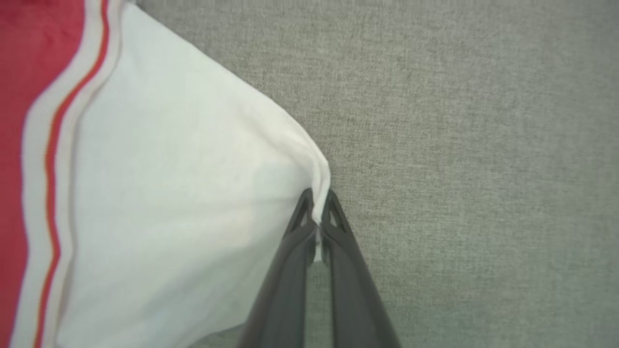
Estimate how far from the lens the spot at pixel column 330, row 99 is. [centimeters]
9.9 centimeters
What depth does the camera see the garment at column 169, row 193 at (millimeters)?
94 millimeters
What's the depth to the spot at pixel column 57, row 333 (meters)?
0.093 meters
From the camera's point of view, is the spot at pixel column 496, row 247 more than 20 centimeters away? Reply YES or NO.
NO
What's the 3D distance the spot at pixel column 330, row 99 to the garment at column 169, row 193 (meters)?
0.076 meters
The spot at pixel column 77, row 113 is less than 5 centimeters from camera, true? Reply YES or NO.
NO
